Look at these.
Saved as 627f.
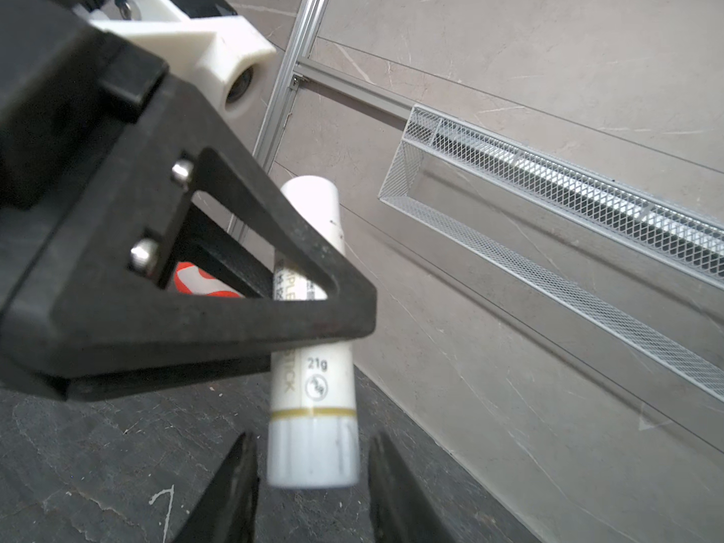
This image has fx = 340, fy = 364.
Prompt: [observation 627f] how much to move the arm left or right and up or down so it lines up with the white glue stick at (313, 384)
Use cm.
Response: 0.1 cm right and 1.8 cm up

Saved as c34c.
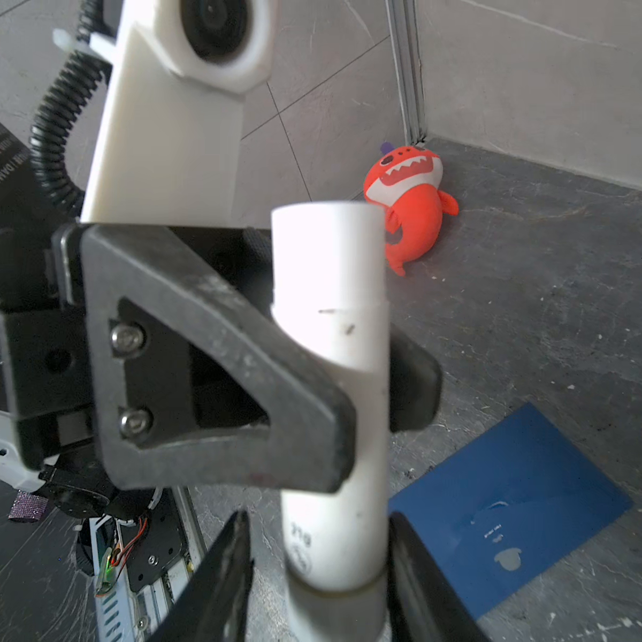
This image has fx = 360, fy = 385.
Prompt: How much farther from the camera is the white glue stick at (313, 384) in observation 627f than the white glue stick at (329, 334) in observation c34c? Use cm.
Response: 2.1 cm

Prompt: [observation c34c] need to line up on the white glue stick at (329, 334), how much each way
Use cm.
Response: 0.3 cm right and 5.5 cm up

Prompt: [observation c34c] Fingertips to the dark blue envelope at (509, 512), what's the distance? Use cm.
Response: 31.4 cm

